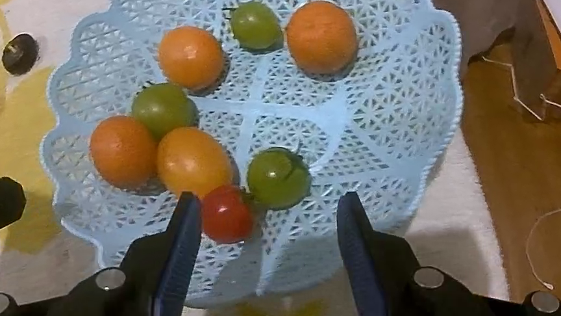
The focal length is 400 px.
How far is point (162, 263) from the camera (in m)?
0.09
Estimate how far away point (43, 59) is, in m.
0.32
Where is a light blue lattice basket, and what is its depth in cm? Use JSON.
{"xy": [373, 131], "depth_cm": 19.1}
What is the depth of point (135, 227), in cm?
18.1
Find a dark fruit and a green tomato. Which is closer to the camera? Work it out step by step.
Dark fruit: at (19, 57), depth ≈ 30.4 cm
Green tomato: at (278, 177), depth ≈ 17.8 cm
Depths: 17.8 < 30.4
Answer: green tomato
